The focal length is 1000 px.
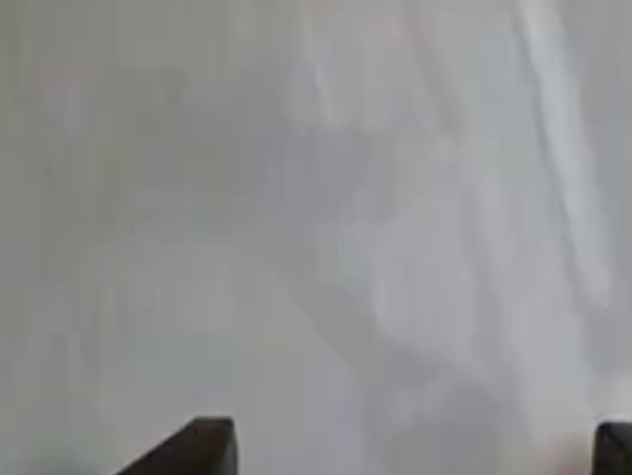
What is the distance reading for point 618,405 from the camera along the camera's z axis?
0.341 meters

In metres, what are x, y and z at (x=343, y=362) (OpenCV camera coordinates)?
(0.009, 0.042, 0.331)

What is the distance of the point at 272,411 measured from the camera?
1.087ft

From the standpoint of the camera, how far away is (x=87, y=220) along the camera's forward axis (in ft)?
1.044

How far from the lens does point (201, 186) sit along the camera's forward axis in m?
0.320

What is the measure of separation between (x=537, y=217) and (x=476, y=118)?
0.039 m

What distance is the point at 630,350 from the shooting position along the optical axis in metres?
0.338

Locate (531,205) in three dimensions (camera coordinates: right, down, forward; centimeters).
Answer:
(7.1, -1.0, 32.9)

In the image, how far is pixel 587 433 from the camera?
0.341 meters

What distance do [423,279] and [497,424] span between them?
57 mm

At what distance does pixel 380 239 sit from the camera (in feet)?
1.071

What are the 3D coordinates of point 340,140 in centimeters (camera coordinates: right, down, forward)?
(0.8, -3.1, 32.1)

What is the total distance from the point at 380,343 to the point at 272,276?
0.140 feet

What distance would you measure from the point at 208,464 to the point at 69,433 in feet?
0.834

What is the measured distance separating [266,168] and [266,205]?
1.2cm

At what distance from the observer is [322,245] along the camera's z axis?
32.5 centimetres

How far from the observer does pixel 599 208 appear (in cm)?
33.1

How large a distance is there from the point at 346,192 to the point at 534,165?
62 mm
